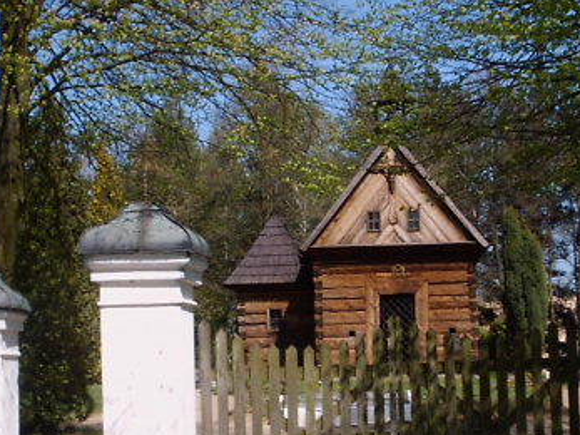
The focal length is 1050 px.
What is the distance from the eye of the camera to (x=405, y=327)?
25082 mm

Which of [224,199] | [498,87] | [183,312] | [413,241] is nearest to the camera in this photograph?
[183,312]

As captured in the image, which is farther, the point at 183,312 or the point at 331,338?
the point at 331,338

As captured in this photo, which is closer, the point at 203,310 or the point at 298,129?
the point at 298,129

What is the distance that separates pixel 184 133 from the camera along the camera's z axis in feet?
46.9

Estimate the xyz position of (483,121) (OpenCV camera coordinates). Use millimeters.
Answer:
(2263, -1123, 12221)

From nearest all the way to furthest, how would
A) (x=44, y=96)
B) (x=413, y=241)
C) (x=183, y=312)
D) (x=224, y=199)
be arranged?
1. (x=183, y=312)
2. (x=44, y=96)
3. (x=413, y=241)
4. (x=224, y=199)

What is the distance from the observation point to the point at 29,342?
1806cm

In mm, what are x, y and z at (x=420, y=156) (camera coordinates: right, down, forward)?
(1860, -870, 14966)

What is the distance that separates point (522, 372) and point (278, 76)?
638 centimetres

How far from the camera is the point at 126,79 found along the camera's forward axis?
1304 cm

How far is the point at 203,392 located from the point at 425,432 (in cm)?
171

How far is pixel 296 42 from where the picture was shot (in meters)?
13.1

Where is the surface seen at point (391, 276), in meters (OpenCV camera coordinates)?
(2.38, 1.39, 24.46)

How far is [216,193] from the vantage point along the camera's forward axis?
36887 mm

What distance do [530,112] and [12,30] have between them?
5.96 metres

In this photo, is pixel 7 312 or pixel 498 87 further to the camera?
pixel 498 87

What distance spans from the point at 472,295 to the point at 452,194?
9.25 m

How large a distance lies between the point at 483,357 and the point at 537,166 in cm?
555

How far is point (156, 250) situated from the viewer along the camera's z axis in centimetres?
777

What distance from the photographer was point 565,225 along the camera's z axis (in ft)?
140

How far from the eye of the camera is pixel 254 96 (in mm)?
13238

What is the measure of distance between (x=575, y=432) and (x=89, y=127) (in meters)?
8.99
